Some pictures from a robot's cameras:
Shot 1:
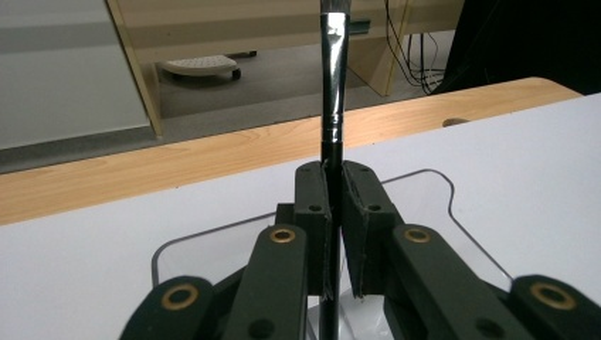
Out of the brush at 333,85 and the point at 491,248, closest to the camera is the brush at 333,85.
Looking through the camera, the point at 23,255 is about 8.6 inches away.
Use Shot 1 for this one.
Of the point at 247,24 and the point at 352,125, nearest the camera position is the point at 352,125.
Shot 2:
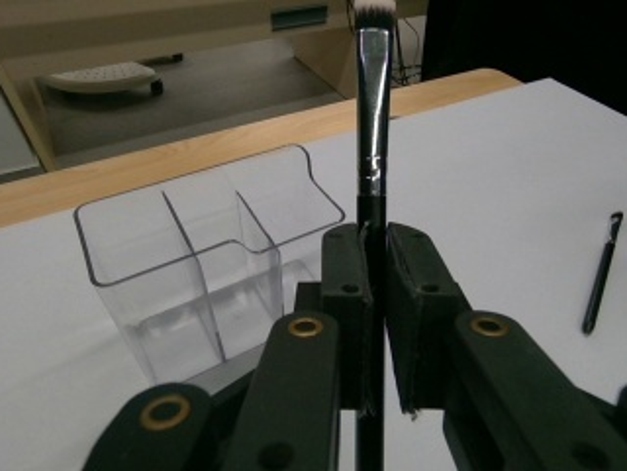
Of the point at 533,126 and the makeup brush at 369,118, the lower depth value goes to the makeup brush at 369,118.
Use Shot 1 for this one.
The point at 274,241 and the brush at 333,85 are 1.9 inches apart.
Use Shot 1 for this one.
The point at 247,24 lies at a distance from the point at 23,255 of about 45.5 inches.
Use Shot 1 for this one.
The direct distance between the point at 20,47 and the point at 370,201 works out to 51.1 inches.
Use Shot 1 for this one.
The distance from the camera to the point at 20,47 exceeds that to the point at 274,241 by 34.6 inches.
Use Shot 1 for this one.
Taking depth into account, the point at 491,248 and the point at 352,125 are 8.2 inches apart.
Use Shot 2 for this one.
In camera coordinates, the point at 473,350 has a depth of 2.5 inches.
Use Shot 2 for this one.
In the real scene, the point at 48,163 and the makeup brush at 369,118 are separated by 58.9 inches, point to point.
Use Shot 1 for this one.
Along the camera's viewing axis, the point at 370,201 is 3.1 inches out.
